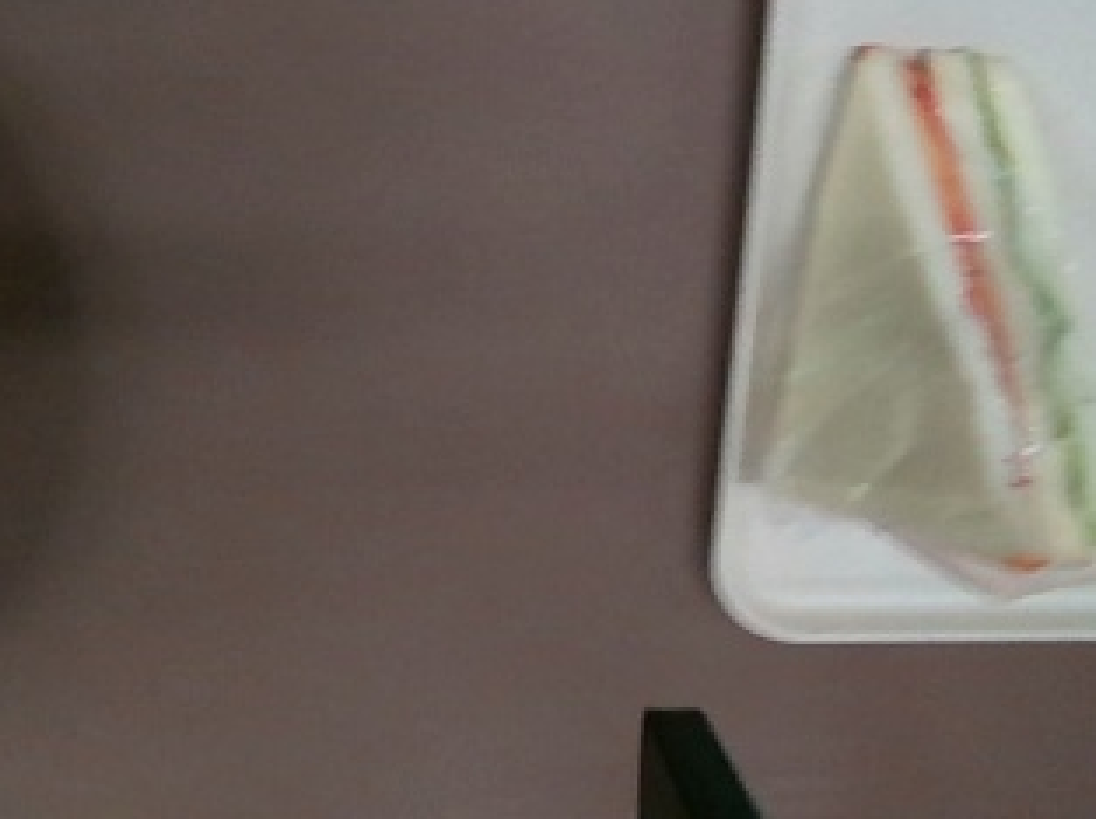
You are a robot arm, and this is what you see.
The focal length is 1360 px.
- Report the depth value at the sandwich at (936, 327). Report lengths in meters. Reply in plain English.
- The depth of the sandwich at (936, 327) is 0.419 m.
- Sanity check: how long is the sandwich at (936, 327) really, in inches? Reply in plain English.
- Measured along its longest side, the sandwich at (936, 327) is about 6.5 in.
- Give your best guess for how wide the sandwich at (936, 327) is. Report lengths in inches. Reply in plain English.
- The sandwich at (936, 327) is approximately 3.4 in in width.
